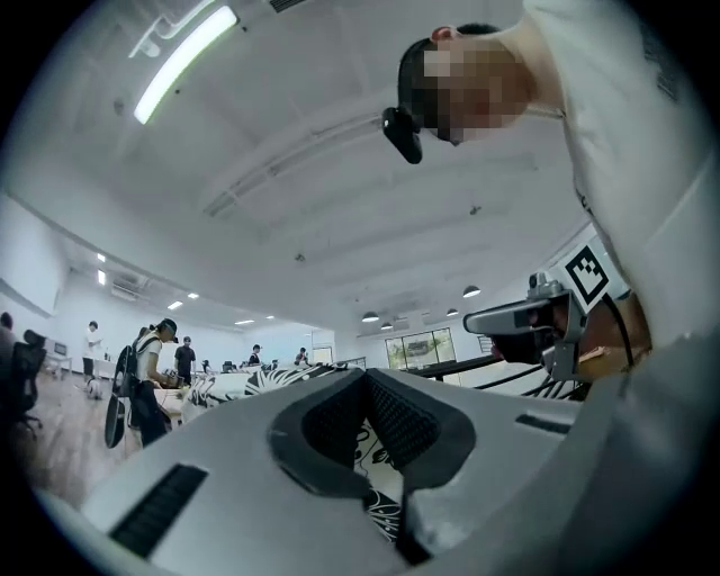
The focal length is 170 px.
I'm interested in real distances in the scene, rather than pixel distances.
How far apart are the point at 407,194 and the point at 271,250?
305.9 cm

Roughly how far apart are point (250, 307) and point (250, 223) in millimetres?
1587

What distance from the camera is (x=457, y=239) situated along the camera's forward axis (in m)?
3.875

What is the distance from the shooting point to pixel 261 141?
1442mm

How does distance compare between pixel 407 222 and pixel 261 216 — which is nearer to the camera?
pixel 261 216

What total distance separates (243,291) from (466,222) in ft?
15.965

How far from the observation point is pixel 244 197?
2.059 m

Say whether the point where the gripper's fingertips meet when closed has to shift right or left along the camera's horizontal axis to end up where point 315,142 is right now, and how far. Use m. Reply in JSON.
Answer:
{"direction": "left", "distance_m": 0.523}

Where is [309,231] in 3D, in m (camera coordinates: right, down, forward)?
(-1.042, -1.105, 3.272)

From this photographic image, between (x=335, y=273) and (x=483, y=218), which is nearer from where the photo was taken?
(x=483, y=218)

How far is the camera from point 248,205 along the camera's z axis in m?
2.373

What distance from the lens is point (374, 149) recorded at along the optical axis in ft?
6.434

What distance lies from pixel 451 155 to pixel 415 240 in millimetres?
2032

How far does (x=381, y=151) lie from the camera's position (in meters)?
2.005

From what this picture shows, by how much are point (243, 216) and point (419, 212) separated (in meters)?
3.298

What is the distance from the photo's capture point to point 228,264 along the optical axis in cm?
250.7

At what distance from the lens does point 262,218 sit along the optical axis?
272.8 cm

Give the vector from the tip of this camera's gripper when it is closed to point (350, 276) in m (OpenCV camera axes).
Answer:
(-0.328, -0.329, 4.824)

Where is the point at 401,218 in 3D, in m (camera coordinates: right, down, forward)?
(0.806, -1.360, 3.268)

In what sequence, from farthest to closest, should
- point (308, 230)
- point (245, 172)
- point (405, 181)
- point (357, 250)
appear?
point (357, 250) > point (308, 230) > point (405, 181) > point (245, 172)

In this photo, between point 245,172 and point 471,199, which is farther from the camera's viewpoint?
point 471,199

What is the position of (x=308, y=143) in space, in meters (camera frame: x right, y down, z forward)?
(-0.596, -1.617, 1.548)

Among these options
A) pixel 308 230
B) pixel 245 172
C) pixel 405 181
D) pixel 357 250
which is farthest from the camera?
pixel 357 250

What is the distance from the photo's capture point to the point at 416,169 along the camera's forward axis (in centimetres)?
230.4

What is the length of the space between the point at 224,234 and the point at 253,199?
81.6cm

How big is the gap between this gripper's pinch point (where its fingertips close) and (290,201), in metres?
3.102
